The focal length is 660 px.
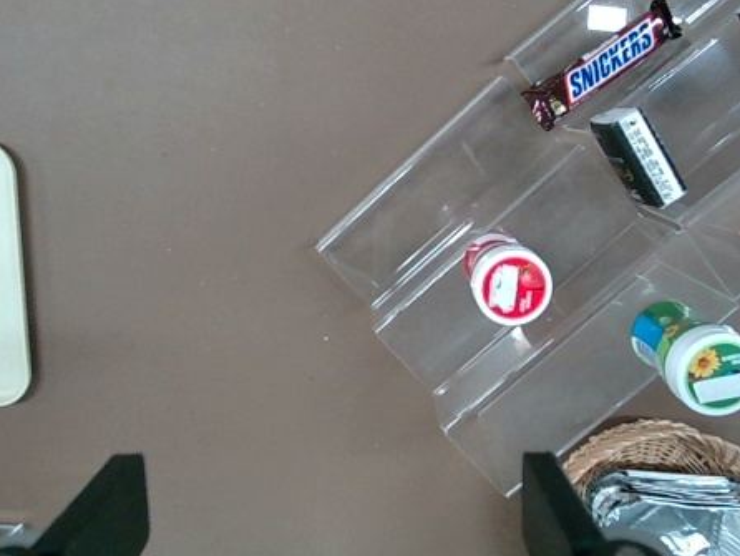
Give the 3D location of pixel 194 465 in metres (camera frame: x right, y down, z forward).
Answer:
(-0.175, 0.187, 0.680)

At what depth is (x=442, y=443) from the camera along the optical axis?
667 mm

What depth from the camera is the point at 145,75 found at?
58.9cm

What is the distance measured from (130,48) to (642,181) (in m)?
0.447

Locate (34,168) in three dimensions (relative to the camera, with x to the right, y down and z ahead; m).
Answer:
(-0.311, -0.102, 0.612)

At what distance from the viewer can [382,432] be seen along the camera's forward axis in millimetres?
663

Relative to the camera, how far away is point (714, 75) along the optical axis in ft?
1.854

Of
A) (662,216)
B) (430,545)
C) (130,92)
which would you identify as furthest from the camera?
(430,545)

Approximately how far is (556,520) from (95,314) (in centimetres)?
60.7

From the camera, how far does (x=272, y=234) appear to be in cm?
61.9

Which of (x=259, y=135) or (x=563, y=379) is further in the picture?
(x=259, y=135)

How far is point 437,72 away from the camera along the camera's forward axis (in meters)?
0.577

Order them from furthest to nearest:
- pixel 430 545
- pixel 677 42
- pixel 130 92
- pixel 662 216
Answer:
pixel 430 545, pixel 130 92, pixel 677 42, pixel 662 216

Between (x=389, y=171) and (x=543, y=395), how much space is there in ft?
0.777

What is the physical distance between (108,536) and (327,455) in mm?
562

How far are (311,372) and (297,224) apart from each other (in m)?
0.146

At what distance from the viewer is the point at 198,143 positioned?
60.1cm

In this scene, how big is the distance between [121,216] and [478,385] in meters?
0.362

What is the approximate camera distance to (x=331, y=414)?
660 mm

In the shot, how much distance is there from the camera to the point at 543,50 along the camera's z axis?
0.564 metres

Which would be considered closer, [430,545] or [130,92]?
[130,92]

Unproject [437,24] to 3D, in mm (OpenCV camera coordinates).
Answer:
(59, -225, 567)
